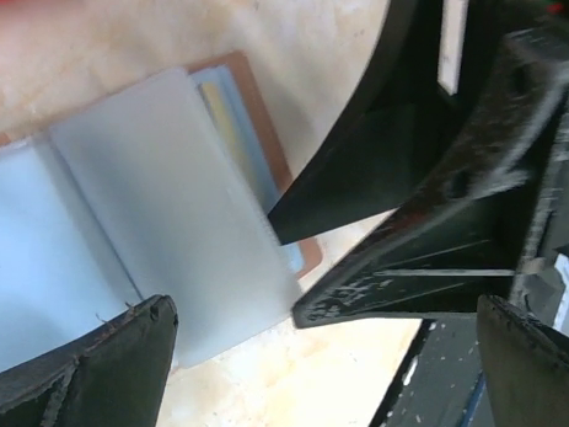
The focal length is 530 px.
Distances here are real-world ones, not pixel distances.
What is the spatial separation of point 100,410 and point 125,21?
0.160 meters

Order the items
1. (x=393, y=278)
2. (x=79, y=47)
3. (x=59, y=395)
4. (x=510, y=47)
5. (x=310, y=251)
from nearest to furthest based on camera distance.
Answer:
(x=59, y=395) < (x=510, y=47) < (x=393, y=278) < (x=79, y=47) < (x=310, y=251)

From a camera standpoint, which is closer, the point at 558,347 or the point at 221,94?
the point at 558,347

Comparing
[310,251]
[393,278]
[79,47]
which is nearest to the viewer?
[393,278]

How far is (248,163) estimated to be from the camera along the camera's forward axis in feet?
0.777

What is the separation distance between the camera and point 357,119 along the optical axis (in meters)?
0.200

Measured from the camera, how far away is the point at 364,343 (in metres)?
0.274

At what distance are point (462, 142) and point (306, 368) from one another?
0.143 metres

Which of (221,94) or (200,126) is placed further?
(221,94)

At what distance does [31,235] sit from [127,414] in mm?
95

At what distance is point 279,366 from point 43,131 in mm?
137

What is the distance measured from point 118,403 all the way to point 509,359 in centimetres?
8.7

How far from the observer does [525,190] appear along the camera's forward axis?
15.4 cm

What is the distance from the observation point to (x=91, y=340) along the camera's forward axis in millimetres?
111

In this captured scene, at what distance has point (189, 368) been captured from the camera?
21.6cm

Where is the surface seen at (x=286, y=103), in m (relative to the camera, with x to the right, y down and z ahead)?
(0.002, -0.052, 0.257)

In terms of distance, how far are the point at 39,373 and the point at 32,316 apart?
0.101m

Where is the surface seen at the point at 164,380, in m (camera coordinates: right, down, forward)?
(-0.031, 0.044, 0.140)

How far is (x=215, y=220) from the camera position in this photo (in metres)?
0.185

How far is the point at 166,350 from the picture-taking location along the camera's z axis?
0.469 feet

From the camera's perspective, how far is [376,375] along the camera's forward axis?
27.8 cm

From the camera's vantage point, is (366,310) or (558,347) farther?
(366,310)

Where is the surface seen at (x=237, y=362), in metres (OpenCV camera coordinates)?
(-0.020, 0.065, 0.229)
